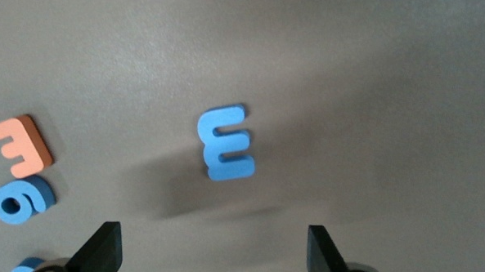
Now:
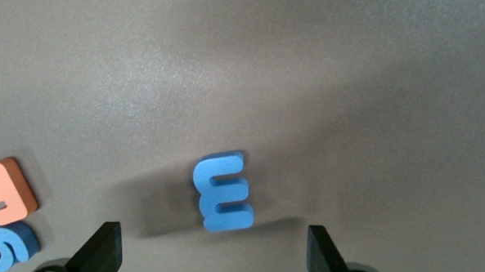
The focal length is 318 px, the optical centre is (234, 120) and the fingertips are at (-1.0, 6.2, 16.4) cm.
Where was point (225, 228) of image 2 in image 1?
[228, 176]
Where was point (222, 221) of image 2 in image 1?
[225, 170]
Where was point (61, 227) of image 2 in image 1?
[75, 181]
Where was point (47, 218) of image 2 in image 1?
[62, 172]
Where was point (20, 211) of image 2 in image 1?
[36, 164]
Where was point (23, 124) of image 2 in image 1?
[36, 84]
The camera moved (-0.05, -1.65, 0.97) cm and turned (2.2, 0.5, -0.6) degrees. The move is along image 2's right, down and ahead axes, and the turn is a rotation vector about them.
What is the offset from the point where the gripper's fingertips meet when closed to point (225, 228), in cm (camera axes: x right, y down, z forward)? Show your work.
Match in image 1: (228, 176)
Lens distortion: small
With the camera's turn undone = (228, 176) rotated by (-2.2, -0.5, 0.6) degrees = (225, 189)
Parallax in y = 189 − 228 = -39 px
Pixels from centre = 189 − 120 = 69 px
Depth = (focal length × move down − pixels from centre × move ahead) ÷ parallax = (318 × (-1.65) − 69 × 0.97) ÷ (-39) = (-524.7 − 66.93) ÷ (-39) = -591.63 ÷ (-39) = 15.2 cm
Right of the camera = (x − centre x) × depth ÷ focal length = (225 − 234) × 15.2 ÷ 318 = -0.4 cm
Down from the camera = (y − centre y) × depth ÷ focal length = (228 − 120) × 15.2 ÷ 318 = 5.2 cm
Offset = (right, down, depth) − fingertips = (-0.4, 5.2, 15.2) − (-1.0, 6.2, 16.4) = (0.6, -1.0, -1.2) cm
Between the fingers? maybe
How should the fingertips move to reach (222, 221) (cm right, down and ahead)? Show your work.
Match in image 1: (225, 170)
Lens distortion: small
With the camera's turn undone = (225, 170) rotated by (-2.2, -0.5, 0.6) degrees = (222, 182)
Parallax in y = 182 − 221 = -39 px
Pixels from centre = 182 − 120 = 62 px
Depth = (focal length × move down − pixels from centre × move ahead) ÷ parallax = (318 × (-1.65) − 62 × 0.97) ÷ (-39) = (-524.7 − 60.14) ÷ (-39) = -584.84 ÷ (-39) = 15.0 cm
Right of the camera = (x − centre x) × depth ÷ focal length = (222 − 234) × 15.0 ÷ 318 = -0.6 cm
Down from the camera = (y − centre y) × depth ÷ focal length = (221 − 120) × 15.0 ÷ 318 = 4.8 cm
Offset = (right, down, depth) − fingertips = (-0.6, 4.8, 15.0) − (-1.0, 6.2, 16.4) = (0.4, -1.4, -1.4) cm
Between the fingers? maybe
